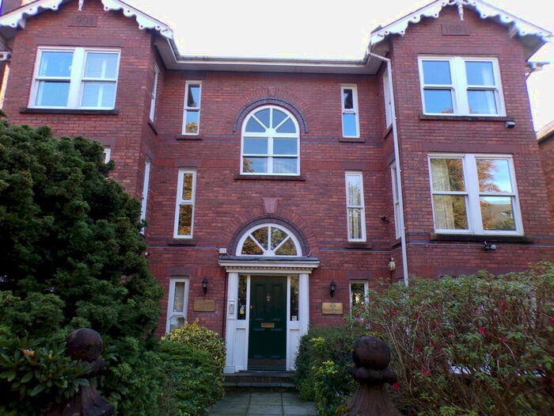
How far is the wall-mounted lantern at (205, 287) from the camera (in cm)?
892.5
